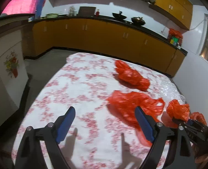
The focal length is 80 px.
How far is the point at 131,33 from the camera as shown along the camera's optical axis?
4.089 feet

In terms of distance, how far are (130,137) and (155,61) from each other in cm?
180.7

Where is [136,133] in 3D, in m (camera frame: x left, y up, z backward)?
(-0.070, -0.106, -0.152)

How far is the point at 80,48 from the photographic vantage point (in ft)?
5.103

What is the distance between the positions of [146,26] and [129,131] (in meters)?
2.218

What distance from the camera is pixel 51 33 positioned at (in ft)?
4.162

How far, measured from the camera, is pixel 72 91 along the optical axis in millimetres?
209

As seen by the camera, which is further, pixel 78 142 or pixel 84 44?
pixel 84 44

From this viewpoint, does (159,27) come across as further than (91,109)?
Yes

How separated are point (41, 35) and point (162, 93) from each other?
6.057ft

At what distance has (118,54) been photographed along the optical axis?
1552 millimetres

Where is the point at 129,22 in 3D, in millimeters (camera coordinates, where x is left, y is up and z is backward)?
(-492, 1209, -1271)

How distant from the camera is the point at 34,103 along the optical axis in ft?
0.497

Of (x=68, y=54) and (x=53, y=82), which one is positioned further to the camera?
(x=68, y=54)

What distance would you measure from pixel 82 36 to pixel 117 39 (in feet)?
2.178

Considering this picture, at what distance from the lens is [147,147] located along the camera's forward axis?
4.88 inches

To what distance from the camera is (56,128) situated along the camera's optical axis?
0.209ft
